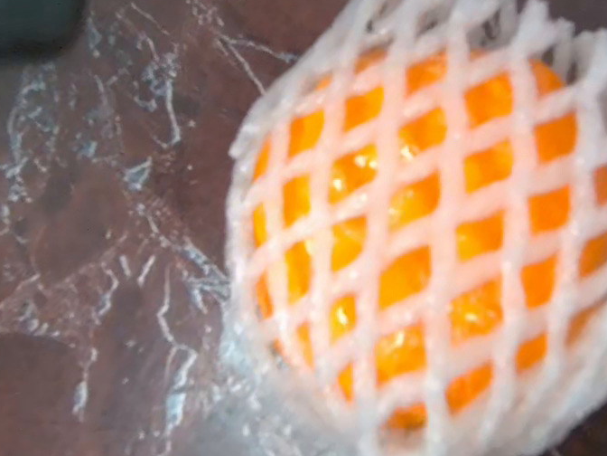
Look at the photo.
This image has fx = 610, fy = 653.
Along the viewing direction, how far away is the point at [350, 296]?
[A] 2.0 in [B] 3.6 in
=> [B]
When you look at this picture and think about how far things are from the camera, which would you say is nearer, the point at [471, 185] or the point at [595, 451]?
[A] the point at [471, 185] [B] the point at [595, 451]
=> [A]
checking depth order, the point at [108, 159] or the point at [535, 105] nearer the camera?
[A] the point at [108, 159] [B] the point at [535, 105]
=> [B]
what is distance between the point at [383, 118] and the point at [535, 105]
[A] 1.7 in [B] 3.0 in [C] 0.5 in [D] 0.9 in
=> [D]
